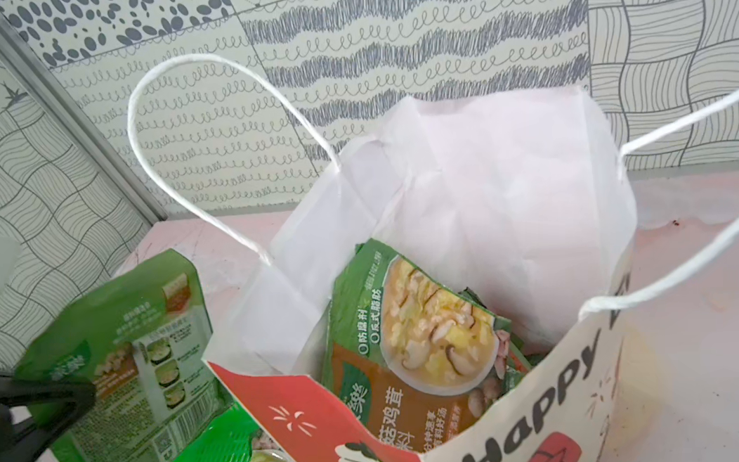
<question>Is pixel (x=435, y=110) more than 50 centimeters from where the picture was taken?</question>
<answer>no</answer>
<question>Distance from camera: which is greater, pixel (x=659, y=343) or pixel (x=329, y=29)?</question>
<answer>pixel (x=329, y=29)</answer>
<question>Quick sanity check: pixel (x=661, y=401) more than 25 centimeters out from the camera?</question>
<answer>yes</answer>
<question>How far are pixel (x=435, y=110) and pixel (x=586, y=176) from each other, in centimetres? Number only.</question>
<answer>9.8</answer>
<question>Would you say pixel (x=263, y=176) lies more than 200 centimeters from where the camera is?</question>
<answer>no</answer>
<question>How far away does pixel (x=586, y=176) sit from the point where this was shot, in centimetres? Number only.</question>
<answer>26.5</answer>
